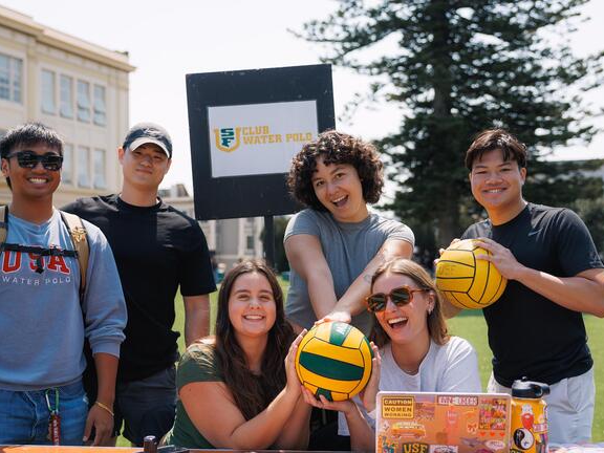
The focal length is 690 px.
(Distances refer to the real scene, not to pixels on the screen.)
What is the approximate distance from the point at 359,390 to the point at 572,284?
1.28m

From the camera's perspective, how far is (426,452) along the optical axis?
96.3 inches

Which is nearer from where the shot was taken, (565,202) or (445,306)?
(445,306)

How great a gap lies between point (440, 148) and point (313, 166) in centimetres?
2439

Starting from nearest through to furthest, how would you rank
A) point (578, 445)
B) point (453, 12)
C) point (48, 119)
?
point (578, 445)
point (453, 12)
point (48, 119)

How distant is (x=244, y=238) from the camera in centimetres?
7860

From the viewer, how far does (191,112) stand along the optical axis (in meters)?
4.62

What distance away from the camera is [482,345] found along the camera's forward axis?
1325 centimetres

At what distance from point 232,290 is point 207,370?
39cm

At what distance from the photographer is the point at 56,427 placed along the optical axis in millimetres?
3272

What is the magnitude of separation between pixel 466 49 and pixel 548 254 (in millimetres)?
25239

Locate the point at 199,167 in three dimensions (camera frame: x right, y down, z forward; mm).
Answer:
(-688, -398, 4627)

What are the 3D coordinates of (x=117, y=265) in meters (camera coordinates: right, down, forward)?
(-1.05, 0.23, 3.93)

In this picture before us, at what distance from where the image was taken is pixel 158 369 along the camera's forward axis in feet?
13.1

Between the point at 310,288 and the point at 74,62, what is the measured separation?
165 ft

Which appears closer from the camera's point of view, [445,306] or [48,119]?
[445,306]

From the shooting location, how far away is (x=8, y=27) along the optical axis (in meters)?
43.7

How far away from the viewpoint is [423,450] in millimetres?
2444

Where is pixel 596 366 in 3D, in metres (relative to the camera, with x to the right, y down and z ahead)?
(4.72, 2.25, 11.22)

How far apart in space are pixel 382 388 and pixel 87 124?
51.4 meters

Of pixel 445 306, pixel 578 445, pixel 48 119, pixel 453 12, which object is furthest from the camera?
pixel 48 119

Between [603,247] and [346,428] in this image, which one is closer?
[346,428]

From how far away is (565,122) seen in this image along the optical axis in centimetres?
2736
